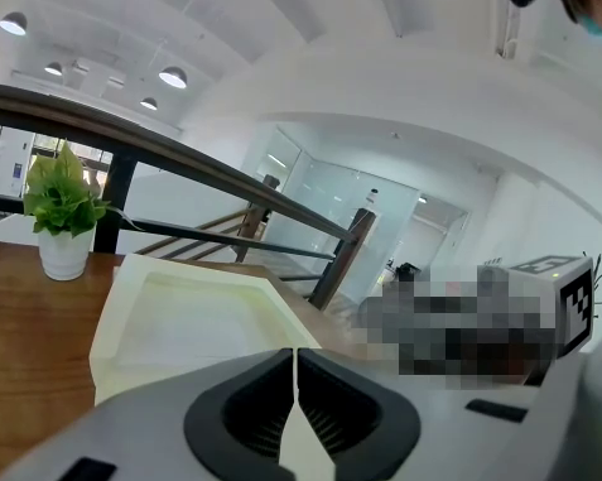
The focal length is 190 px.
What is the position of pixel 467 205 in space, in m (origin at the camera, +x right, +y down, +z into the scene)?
(2.833, -0.662, 2.673)

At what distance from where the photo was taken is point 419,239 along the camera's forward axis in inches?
149.94

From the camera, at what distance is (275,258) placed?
3459 millimetres

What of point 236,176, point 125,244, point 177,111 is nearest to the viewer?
point 236,176

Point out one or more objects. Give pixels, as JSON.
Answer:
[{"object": "sheet", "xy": [314, 475]}, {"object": "tray", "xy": [114, 318]}]

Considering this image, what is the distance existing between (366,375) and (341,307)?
3096 millimetres

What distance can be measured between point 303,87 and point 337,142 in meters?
1.47

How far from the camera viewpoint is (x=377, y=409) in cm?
4.6

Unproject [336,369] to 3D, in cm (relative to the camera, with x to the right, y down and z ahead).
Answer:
(1.6, 5.6, 7.2)

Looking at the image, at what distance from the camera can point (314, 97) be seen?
222.7 cm

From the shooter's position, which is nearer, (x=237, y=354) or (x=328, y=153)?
(x=237, y=354)

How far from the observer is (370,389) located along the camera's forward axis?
0.06 m

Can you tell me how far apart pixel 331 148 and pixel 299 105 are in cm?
163.9

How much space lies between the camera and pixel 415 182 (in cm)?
319.4

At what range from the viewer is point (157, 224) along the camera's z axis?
0.46 m

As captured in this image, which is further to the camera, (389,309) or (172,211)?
(172,211)

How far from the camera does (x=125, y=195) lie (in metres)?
0.35

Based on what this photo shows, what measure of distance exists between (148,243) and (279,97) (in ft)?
8.81
